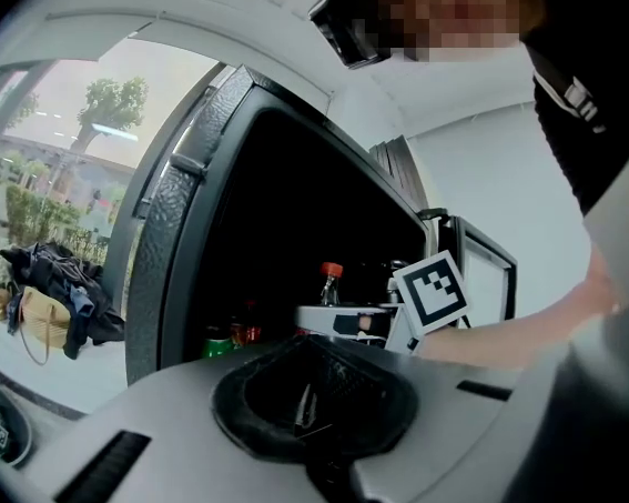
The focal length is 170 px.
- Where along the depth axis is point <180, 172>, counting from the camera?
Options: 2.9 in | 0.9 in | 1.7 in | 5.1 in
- 2.9 in
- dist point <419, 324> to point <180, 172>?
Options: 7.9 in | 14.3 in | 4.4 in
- 7.9 in
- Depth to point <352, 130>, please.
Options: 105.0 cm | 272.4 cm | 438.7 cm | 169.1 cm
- 105.0 cm
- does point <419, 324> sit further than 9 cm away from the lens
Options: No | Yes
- Yes
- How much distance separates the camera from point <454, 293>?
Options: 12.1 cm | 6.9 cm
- 12.1 cm
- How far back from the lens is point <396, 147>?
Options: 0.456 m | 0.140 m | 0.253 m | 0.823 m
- 0.823 m
